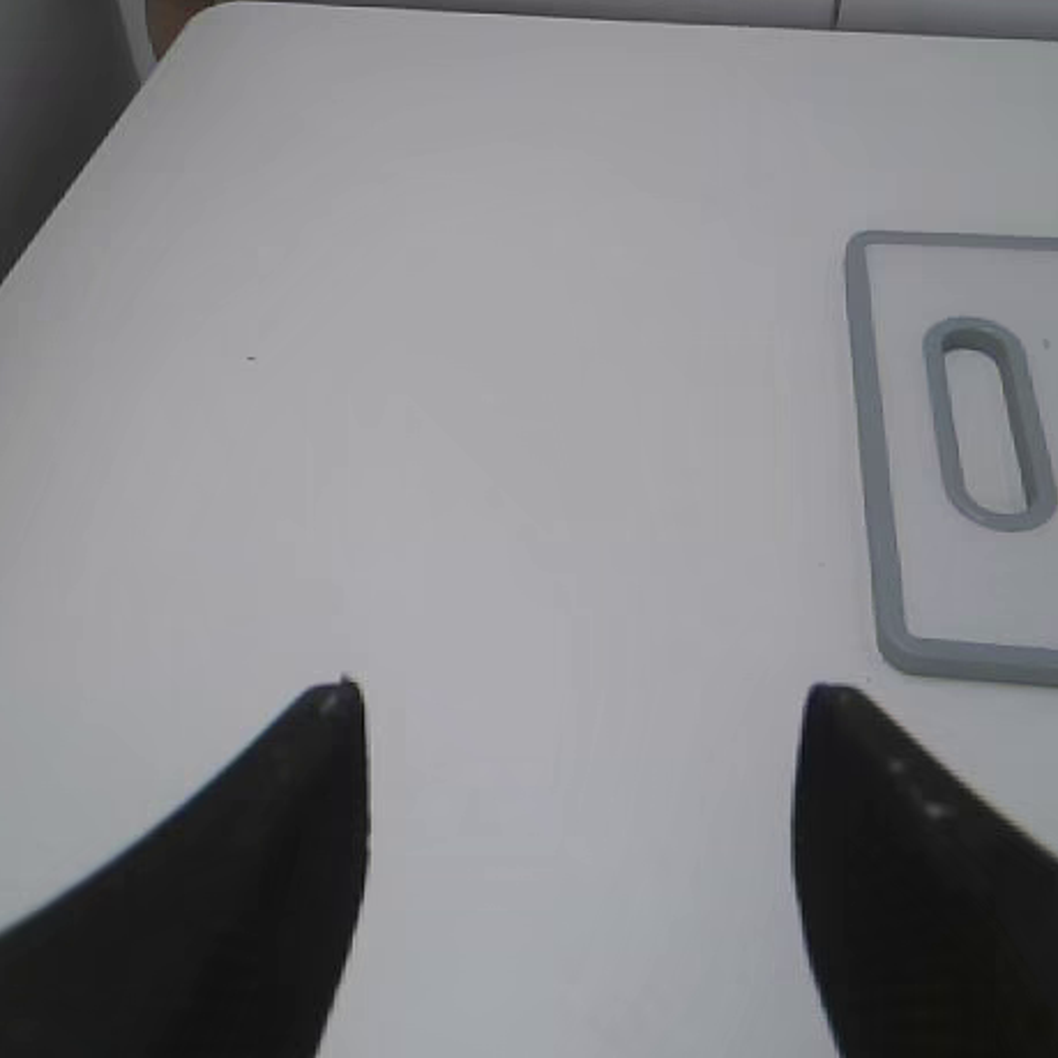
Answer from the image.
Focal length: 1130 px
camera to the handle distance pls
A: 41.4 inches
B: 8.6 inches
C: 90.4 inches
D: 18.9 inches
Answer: D: 18.9 inches
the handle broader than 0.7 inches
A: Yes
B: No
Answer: A: Yes
